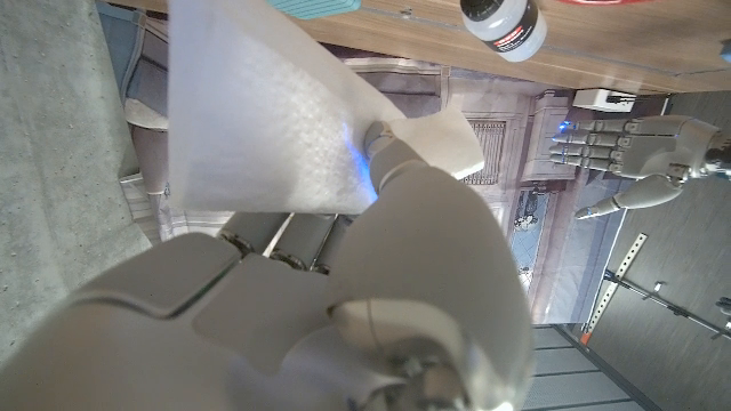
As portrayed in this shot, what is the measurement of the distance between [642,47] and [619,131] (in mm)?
140

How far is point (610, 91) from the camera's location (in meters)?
0.74

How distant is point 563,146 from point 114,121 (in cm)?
104.7

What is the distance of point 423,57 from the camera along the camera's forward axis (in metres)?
0.68

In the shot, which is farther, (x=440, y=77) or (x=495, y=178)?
(x=495, y=178)

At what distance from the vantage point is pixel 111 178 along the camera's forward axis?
0.65 meters

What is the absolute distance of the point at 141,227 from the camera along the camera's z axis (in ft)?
2.41

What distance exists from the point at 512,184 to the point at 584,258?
15.25 inches

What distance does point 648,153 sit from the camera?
0.38 metres

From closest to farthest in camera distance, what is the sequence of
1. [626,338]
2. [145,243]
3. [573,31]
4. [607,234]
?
[573,31]
[145,243]
[607,234]
[626,338]

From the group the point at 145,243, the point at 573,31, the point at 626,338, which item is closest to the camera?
the point at 573,31

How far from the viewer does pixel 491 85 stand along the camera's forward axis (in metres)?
0.77

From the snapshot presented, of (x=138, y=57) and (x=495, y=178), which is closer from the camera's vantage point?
(x=138, y=57)

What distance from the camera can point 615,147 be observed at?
416 millimetres

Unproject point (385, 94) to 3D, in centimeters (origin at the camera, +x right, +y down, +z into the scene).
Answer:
(5.1, -31.0, 71.2)

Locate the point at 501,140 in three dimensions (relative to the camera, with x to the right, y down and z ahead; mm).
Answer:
(432, -216, 813)

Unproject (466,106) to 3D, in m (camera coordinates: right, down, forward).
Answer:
(0.301, -0.300, 0.769)

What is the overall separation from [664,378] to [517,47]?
7.013ft

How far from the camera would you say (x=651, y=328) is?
145.9 centimetres

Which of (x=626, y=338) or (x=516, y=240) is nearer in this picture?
(x=516, y=240)

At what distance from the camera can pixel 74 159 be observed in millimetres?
558

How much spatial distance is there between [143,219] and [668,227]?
2344 mm

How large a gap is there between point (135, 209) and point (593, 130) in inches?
42.64
